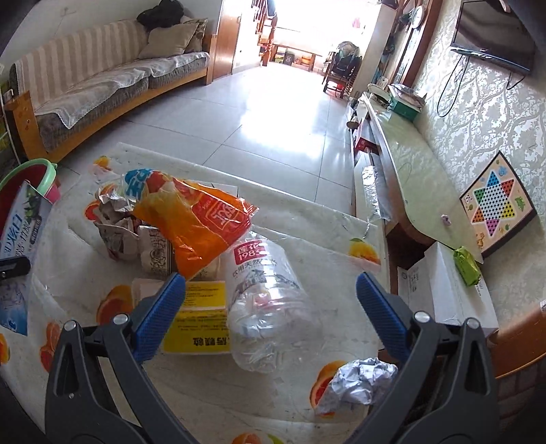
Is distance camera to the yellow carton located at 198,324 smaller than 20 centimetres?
Yes
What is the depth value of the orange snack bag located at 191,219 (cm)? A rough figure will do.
16 centimetres
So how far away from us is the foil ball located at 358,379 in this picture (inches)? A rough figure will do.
5 inches
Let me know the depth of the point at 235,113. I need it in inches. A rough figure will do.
58 inches
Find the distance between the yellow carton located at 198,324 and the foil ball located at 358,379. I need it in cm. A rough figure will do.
15 centimetres
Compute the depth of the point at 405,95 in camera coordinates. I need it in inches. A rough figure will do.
44 inches
